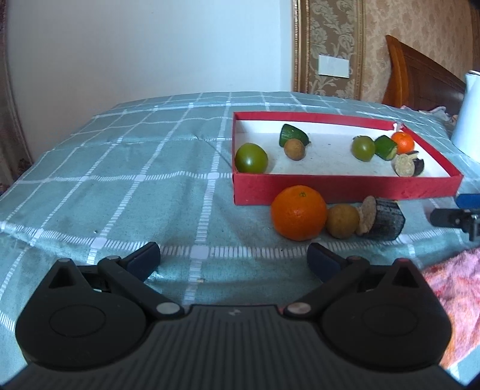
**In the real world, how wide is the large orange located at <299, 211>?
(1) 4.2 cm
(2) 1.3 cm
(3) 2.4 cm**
1

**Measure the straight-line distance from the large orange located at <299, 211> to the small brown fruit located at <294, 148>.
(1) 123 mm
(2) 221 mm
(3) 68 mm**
1

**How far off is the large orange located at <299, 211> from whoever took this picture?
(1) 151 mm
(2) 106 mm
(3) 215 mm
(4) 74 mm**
1

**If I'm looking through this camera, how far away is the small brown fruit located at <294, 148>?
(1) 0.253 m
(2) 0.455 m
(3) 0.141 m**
1

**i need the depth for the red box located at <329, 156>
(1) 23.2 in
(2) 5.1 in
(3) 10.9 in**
3

